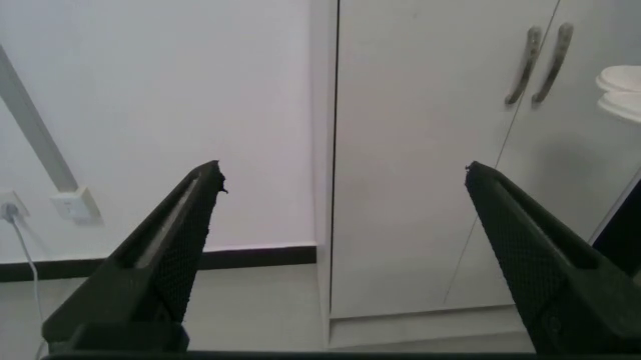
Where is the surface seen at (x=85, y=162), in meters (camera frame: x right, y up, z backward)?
(-0.504, 0.043, -0.696)

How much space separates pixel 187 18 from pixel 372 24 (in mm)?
384

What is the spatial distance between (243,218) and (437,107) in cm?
55.7

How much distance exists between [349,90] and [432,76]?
100 millimetres

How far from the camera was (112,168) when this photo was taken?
709 millimetres

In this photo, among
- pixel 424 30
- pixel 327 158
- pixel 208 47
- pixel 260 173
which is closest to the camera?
pixel 424 30

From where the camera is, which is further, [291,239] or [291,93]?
[291,239]

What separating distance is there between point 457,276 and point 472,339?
0.27m

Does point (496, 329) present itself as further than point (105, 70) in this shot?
Yes

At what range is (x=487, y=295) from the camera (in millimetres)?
698

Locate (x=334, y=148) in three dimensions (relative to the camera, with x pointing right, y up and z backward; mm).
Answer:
(17, 45, -430)

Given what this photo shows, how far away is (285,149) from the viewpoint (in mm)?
721

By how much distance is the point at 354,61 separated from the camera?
36.4cm

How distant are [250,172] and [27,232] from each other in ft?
1.87

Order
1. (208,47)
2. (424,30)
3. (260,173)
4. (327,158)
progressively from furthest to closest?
1. (260,173)
2. (208,47)
3. (327,158)
4. (424,30)

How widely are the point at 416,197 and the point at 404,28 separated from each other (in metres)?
0.24

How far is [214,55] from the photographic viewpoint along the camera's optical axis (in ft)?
1.99

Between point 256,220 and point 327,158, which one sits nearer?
point 327,158

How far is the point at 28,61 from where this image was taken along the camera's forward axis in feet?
1.92

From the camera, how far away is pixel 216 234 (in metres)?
0.83

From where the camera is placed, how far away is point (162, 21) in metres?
0.57

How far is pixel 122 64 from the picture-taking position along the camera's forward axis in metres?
0.60

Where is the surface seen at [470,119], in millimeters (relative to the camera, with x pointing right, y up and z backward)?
(195, 82, -426)
